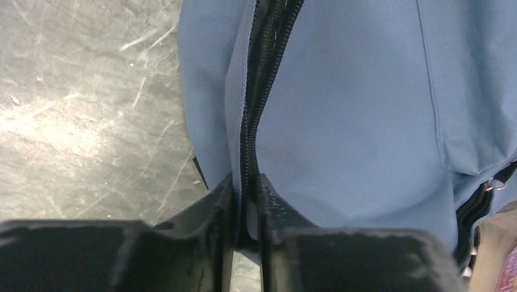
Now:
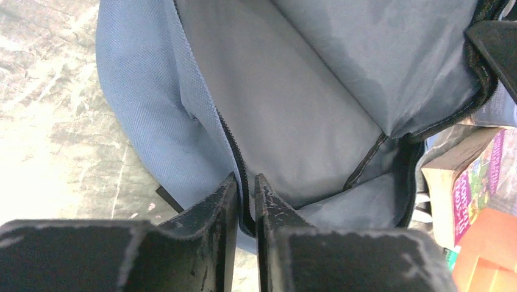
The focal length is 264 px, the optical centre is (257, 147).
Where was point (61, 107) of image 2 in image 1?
[166, 61]
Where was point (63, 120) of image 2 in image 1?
[164, 73]
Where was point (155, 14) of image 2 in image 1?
out of view
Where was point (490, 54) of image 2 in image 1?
out of view
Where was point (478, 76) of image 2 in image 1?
out of view
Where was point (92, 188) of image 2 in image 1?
[169, 146]
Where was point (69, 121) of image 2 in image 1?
[169, 76]
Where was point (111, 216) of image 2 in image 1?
[177, 176]
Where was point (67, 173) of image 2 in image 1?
[153, 125]
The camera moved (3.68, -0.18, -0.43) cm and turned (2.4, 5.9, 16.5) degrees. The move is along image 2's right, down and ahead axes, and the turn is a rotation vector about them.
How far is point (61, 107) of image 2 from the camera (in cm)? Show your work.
In image 1: (166, 61)
Lens distortion: small
With the camera's turn undone = (166, 61) rotated by (-2.4, -5.9, -16.5) degrees = (116, 103)
Parallax in x = 116 - 61 = 55 px
Pixels from centre = 116 - 257 = -141 px
Depth = (focal length * move right - pixels from centre * move ahead) / parallax = (264 * 3.68 - (-141) * (-0.43)) / 55 = (971.52 - 60.63) / 55 = 910.89 / 55 = 16.6 cm
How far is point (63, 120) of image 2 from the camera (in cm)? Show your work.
In image 1: (164, 73)
Lens distortion: small
With the camera's turn undone = (164, 73) rotated by (-2.4, -5.9, -16.5) degrees = (117, 116)
Parallax in x = 117 - 63 = 54 px
Pixels from centre = 117 - 257 = -140 px
Depth = (focal length * move right - pixels from centre * move ahead) / parallax = (264 * 3.68 - (-140) * (-0.43)) / 54 = (971.52 - 60.2) / 54 = 911.32 / 54 = 16.9 cm
